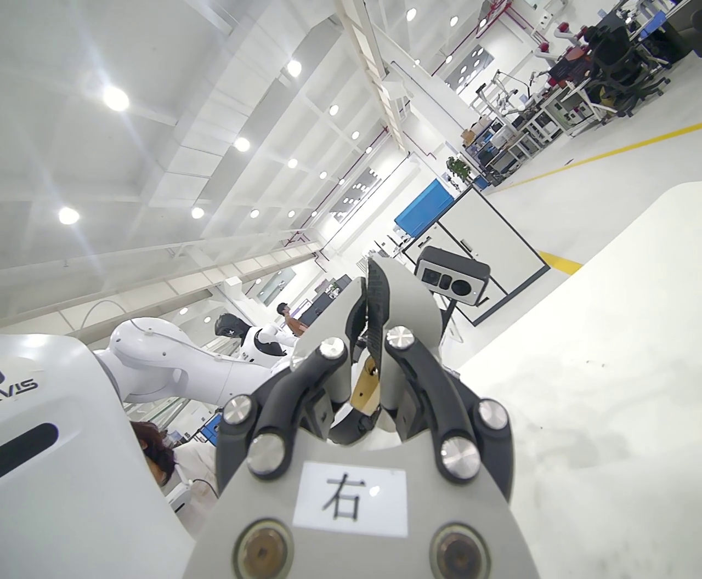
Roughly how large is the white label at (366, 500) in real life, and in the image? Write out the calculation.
Actual size ≈ 2.2 cm
Edges: (298, 494), (407, 504)
Apparent size = sqrt((407 - 298)^2 + (504 - 494)^2) = 109 px
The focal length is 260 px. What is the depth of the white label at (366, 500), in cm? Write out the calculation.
Depth = focal length * actual size / apparent size = 260 * 2.2 / 109 = 5.2 cm
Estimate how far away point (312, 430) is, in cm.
7.6
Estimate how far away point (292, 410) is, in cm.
6.8
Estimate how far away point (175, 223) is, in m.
4.231
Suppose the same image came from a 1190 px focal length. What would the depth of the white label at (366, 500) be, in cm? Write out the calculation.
Depth = focal length * actual size / apparent size = 1190 * 2.2 / 109 = 24.0 cm
